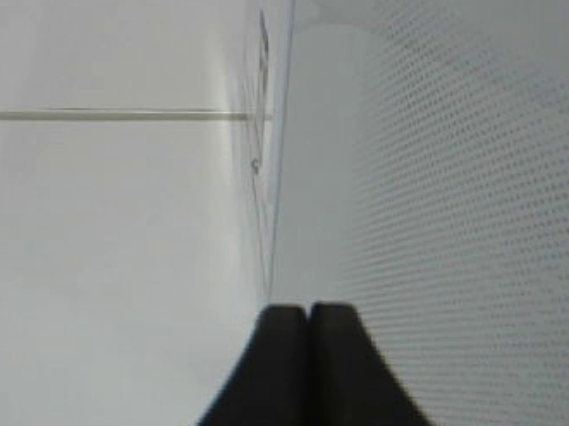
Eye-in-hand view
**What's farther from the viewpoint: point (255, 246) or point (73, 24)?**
point (73, 24)

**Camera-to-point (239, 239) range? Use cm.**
44.4

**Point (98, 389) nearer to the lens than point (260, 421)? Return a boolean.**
false

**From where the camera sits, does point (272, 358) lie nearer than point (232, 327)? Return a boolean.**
true

